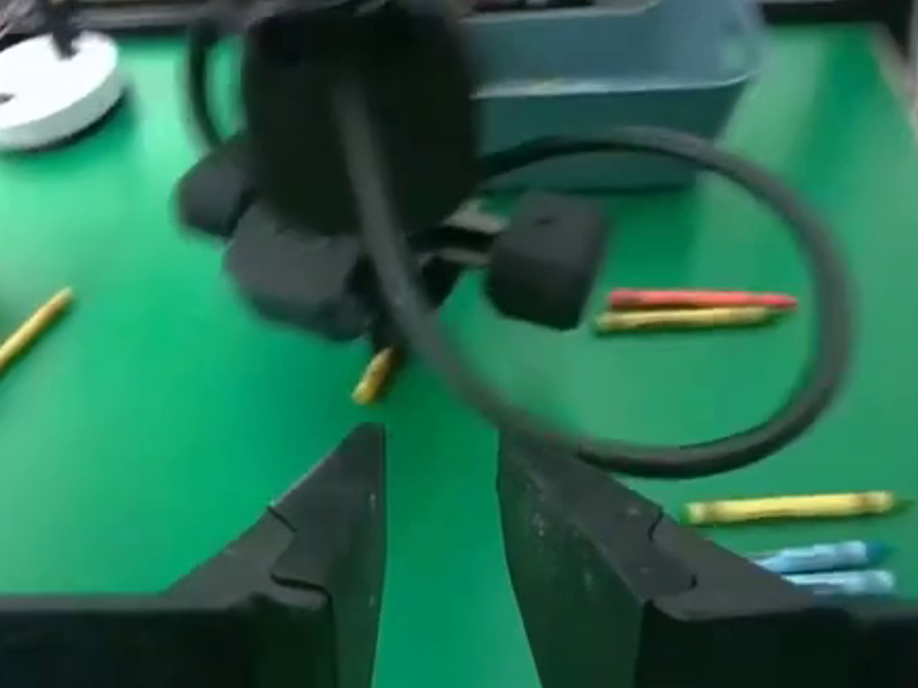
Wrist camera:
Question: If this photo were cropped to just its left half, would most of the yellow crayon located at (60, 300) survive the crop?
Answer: yes

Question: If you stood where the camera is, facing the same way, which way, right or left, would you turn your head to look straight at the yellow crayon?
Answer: left

